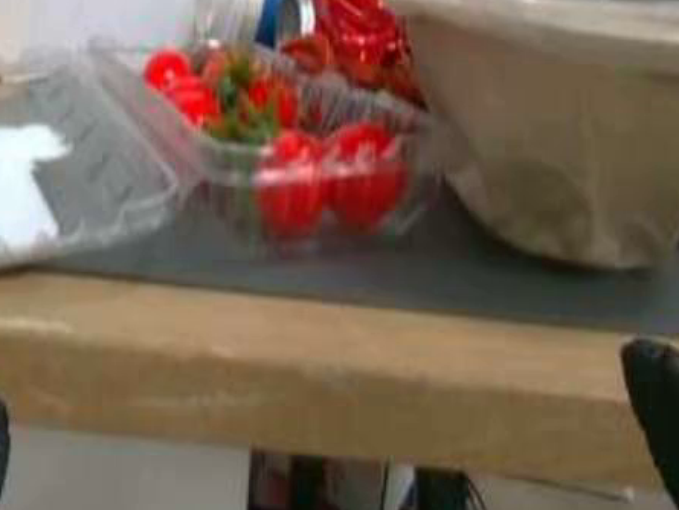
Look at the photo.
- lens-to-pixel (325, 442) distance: 7.5 inches
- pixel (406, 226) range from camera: 10.3 inches
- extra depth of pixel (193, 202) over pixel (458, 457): 1.5 inches
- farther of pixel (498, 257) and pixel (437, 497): pixel (437, 497)
